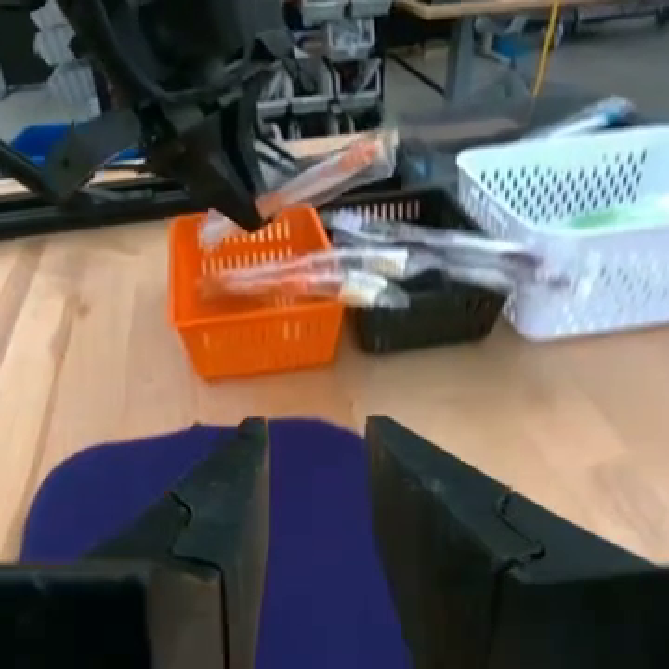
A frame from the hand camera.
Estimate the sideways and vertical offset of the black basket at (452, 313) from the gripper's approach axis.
Right: 11.3 centimetres and down: 6.3 centimetres
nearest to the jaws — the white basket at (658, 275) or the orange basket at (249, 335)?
The orange basket
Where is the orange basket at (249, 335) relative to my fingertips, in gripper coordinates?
Left: 1.4 centimetres, down: 7.3 centimetres and forward: 25.0 centimetres
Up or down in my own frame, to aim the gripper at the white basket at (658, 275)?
Down
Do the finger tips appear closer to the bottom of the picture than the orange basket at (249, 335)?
Yes
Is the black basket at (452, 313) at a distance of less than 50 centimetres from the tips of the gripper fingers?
Yes
